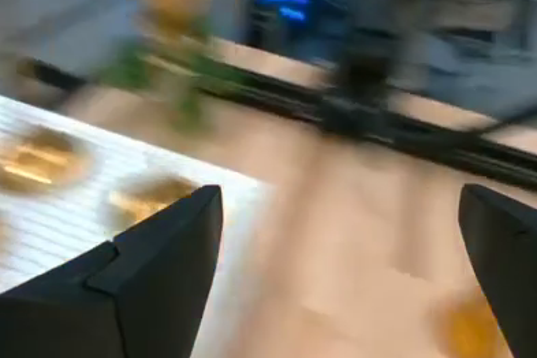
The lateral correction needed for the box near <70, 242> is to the left.
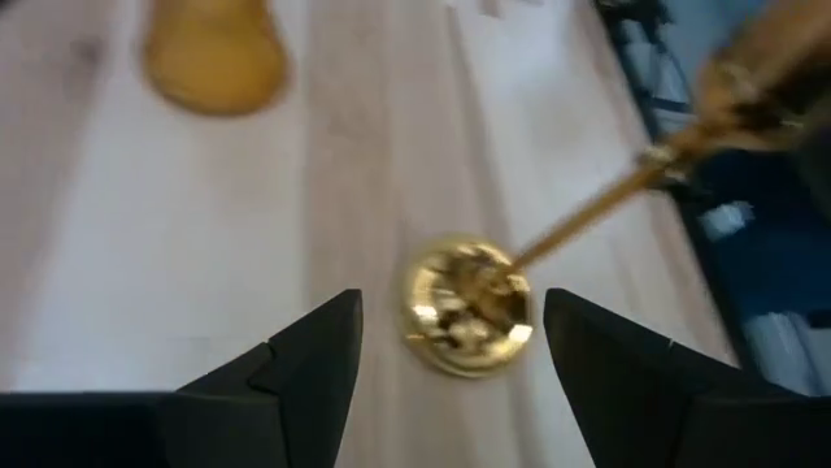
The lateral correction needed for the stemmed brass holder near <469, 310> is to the right.
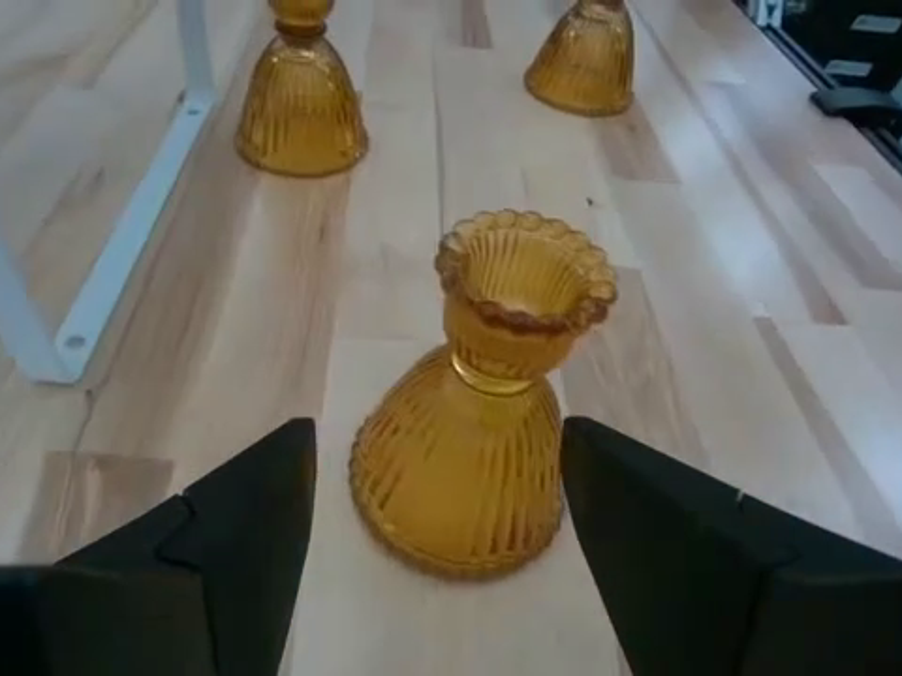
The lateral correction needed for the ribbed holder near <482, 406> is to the right.
